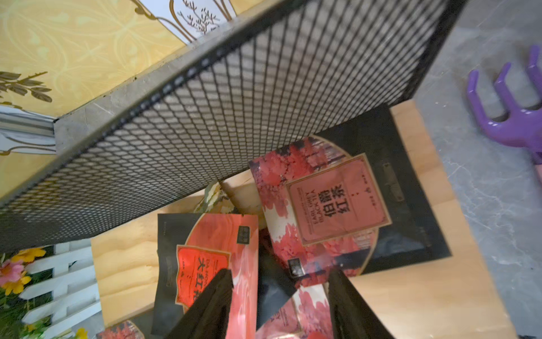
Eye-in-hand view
Prompt: lateral delta fingertips to the overlapping tea bags at (337, 205)
(A) left 3.5 cm
(B) right 3.5 cm
Response: B

Prompt: How far ahead of the fingertips is the overlapping tea bags at (337, 205), measured along the gripper's pointing direction?
(A) 3.1 cm
(B) 1.0 cm
(C) 1.8 cm
Response: A

